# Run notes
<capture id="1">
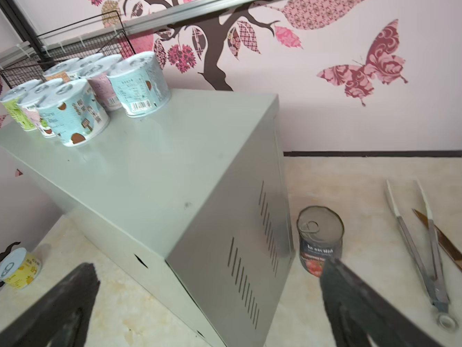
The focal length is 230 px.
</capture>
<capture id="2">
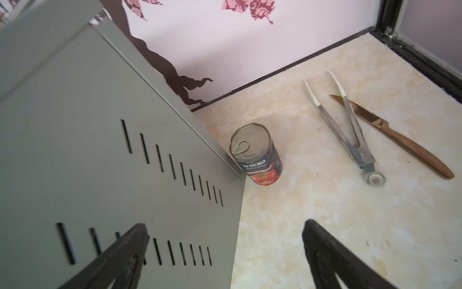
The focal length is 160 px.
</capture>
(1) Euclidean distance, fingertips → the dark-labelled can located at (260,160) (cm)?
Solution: My estimate: 17.5 cm.
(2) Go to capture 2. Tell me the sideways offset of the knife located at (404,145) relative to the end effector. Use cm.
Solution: 29.4 cm right, roughly.
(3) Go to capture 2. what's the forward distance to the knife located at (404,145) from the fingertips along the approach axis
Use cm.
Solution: It's 16.2 cm.
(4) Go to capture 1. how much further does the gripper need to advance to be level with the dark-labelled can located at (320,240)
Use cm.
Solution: 20.5 cm from the fingertips.
